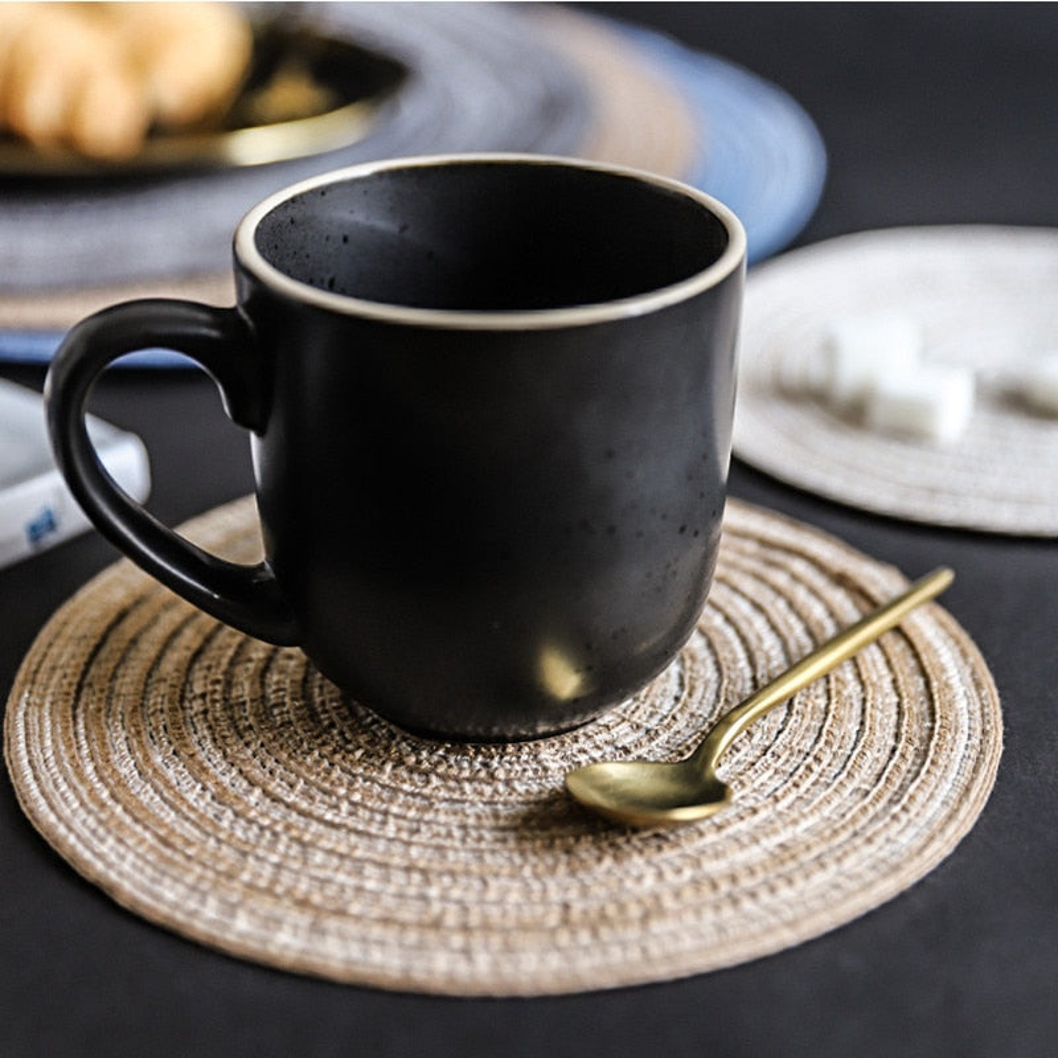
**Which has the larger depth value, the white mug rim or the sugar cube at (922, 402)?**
the sugar cube

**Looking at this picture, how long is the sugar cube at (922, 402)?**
Estimated 1.2in.

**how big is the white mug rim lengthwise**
3.7in or so.

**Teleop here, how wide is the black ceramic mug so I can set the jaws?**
About 5.1in.

